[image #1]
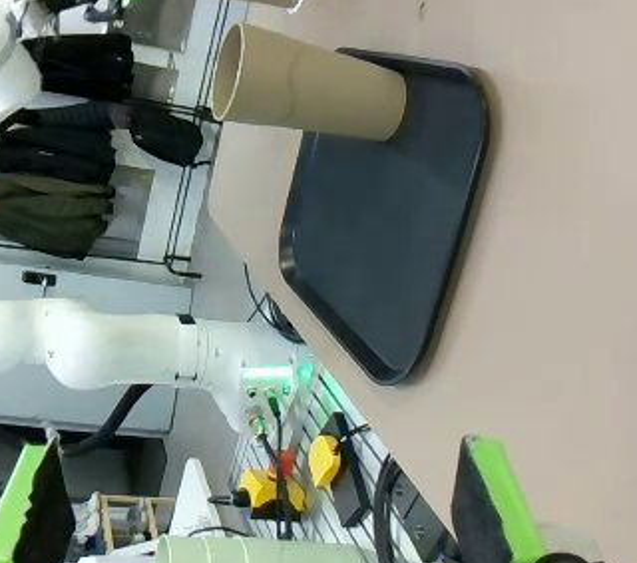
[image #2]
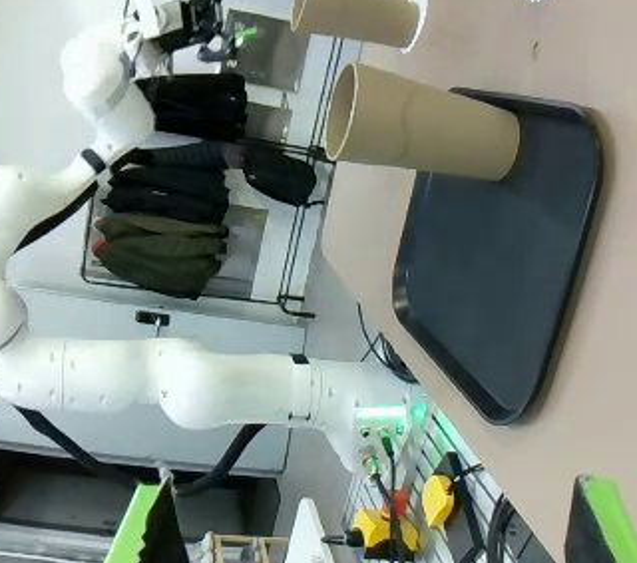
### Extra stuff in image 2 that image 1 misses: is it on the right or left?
left

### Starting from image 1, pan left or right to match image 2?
left

